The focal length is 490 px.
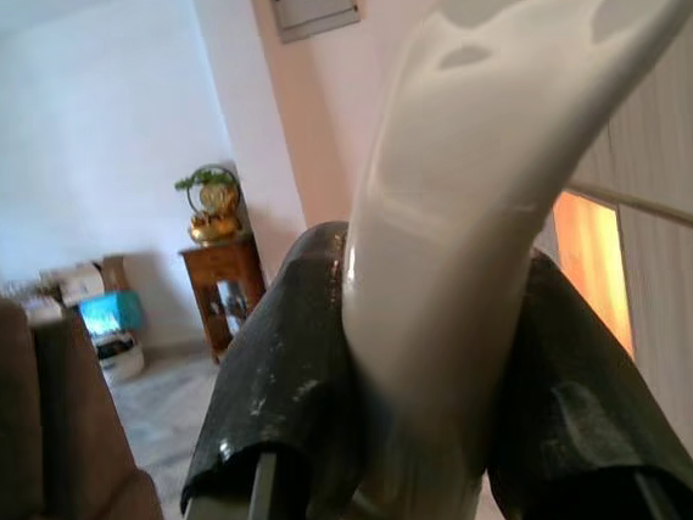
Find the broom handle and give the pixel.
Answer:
(480, 202)

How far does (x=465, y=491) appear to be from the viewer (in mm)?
68

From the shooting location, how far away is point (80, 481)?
96.1cm

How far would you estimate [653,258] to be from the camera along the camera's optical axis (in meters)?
1.019

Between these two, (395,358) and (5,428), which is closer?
(395,358)

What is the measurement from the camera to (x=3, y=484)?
0.861 metres

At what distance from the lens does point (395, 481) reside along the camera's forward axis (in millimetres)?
66

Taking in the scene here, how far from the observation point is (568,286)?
66 mm

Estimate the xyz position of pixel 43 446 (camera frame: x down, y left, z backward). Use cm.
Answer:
(34.9, 56.9, -93.4)

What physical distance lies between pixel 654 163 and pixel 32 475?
1.302m

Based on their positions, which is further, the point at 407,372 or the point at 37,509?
the point at 37,509

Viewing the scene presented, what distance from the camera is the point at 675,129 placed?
86.9 cm

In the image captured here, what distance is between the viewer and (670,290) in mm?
966

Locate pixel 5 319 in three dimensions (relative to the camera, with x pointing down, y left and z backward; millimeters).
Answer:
(110, 627, -907)

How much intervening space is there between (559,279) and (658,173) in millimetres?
1064

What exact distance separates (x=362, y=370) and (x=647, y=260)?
3.891 feet
